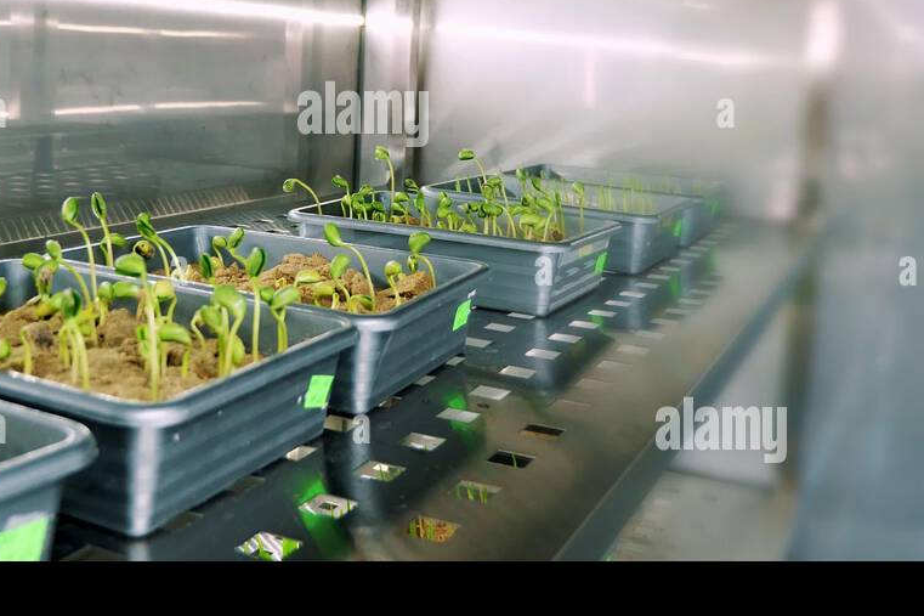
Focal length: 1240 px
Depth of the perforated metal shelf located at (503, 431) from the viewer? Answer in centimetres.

143.0

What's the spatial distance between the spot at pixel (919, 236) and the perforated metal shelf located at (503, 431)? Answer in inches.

27.7

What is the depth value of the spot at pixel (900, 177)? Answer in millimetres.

1696

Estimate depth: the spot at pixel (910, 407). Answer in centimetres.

178.5

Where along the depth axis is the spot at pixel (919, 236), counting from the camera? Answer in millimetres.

1715

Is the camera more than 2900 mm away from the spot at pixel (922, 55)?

nope

